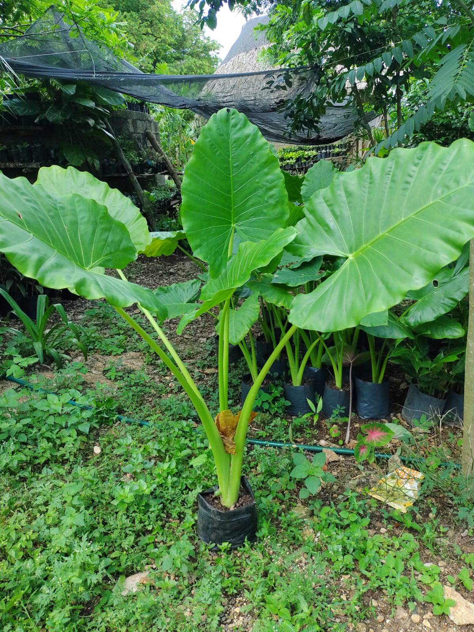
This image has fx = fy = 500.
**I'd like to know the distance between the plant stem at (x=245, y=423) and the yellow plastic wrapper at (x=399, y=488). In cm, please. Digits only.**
61.7

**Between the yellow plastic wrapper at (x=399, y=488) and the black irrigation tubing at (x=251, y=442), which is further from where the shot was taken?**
black irrigation tubing

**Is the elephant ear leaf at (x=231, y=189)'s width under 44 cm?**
yes

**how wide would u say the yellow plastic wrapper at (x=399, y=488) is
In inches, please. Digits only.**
5.6

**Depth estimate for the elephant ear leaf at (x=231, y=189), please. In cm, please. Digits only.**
164.9

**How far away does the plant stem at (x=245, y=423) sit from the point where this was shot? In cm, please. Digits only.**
160.5

